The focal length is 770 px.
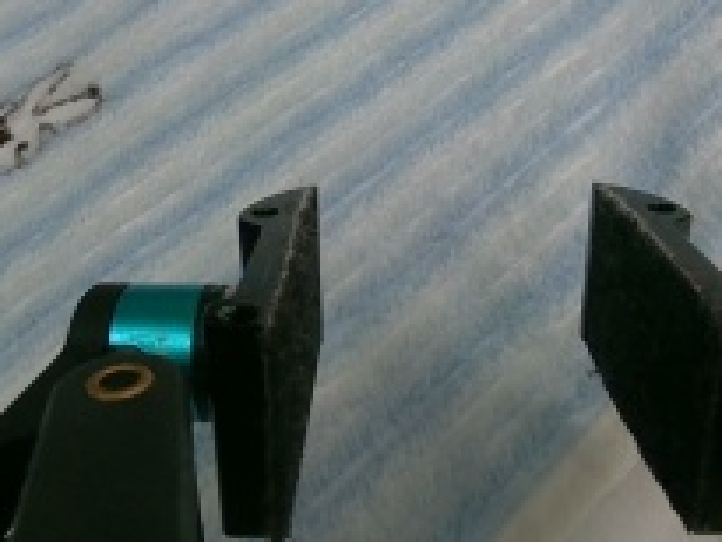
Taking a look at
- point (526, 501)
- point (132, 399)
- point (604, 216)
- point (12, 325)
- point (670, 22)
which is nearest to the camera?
point (132, 399)

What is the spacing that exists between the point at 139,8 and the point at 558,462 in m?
0.143

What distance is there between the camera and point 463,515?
118 mm

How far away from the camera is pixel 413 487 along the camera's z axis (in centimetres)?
12.1

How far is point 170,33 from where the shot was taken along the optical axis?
7.07 inches

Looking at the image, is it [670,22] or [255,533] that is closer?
[255,533]

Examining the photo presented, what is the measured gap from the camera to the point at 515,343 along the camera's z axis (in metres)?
0.131

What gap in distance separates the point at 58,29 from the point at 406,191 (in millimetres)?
100

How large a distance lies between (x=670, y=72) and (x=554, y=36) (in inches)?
1.02

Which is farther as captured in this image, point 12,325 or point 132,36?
point 132,36

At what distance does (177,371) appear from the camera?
2.77 inches

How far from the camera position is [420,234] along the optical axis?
144 mm

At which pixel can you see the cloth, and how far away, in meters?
(459, 65), 0.165 meters

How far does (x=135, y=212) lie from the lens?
0.505ft

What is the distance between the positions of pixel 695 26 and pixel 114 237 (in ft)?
0.432

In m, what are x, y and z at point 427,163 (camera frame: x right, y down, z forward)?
(0.013, -0.022, 0.153)

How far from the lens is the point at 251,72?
17.1 cm

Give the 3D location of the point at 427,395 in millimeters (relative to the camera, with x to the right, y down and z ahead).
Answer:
(11, 20, 128)
